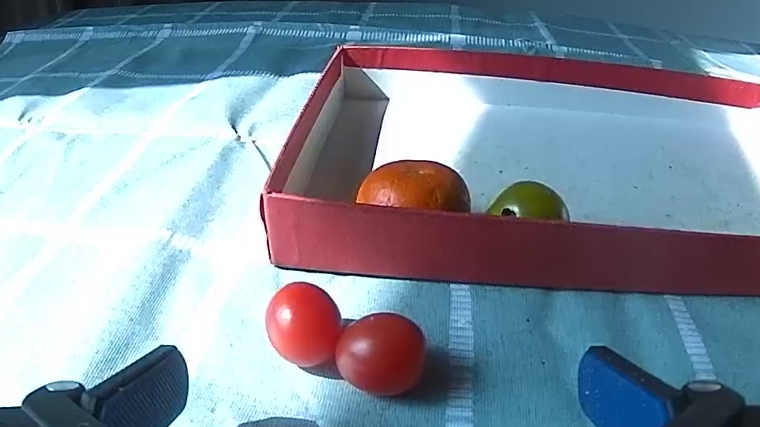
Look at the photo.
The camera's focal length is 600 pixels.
1. Distance of the dark red tomato at (380, 357) from the lens?
(A) 0.10 meters (B) 0.17 meters (C) 0.29 meters
(B)
2. Distance of the red box from the lens?
(A) 0.32 meters (B) 0.20 meters
(A)
3. Distance of the green tomato at (526, 199) from the lens?
(A) 0.35 meters (B) 0.22 meters (C) 0.56 meters
(B)
4. Edge to edge, how wide is the dark red tomato at (380, 357)? In m, please. A rough figure will do.
0.03 meters.
5. Not the pixel distance, the real one: how far is the green tomato at (526, 199) from the red box at (676, 163)?
(A) 0.34 meters (B) 0.15 meters
(B)
